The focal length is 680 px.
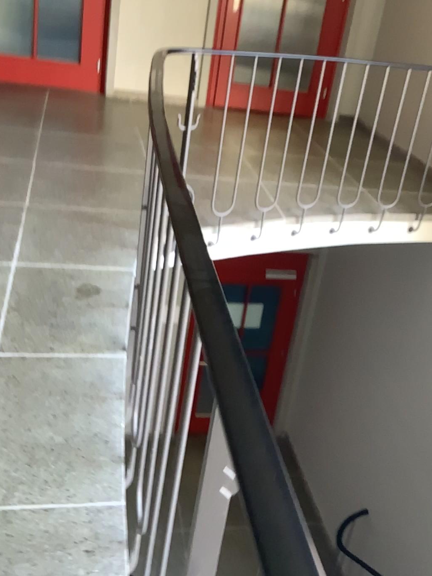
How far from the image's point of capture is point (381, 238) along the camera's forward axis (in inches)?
165

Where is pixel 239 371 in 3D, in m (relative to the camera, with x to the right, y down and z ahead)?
(0.03, 0.10, 0.79)

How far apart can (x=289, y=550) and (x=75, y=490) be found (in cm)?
133

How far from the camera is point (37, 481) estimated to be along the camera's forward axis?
6.02 feet

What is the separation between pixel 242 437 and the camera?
0.68 meters

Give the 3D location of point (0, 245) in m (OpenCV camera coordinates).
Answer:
(-0.95, -0.19, 3.01)

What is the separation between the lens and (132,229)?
11.1ft

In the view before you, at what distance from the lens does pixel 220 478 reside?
85 centimetres

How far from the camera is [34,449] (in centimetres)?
194

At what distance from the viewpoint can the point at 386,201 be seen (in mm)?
4148

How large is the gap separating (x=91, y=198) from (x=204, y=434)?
2.96 meters

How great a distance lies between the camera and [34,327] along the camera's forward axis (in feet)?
8.10

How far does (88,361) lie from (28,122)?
115 inches

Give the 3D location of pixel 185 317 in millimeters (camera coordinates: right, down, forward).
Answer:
(-49, 49, 1118)

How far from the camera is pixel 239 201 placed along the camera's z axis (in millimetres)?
4015

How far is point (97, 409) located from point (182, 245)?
1.13 meters

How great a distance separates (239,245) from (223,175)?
2.37ft
